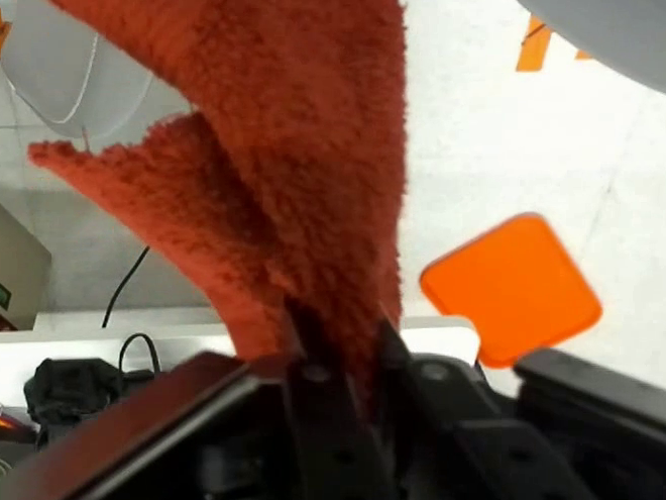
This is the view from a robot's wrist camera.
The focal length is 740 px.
Tell me the distance from the viewpoint to the orange square located at (514, 286). In m, please.
Answer: That's 1.66 m.
Distance, the spot at pixel (623, 101) to the spot at pixel (6, 210)? In m, please.
Answer: Straight line: 1.21 m.
Find the distance between the spot at pixel (623, 101) and the camera. In m, please.
Answer: Its depth is about 1.46 m.
Give an estimate of the distance between the orange square located at (514, 286) and the spot at pixel (560, 84). In m, please.
Answer: ~0.44 m
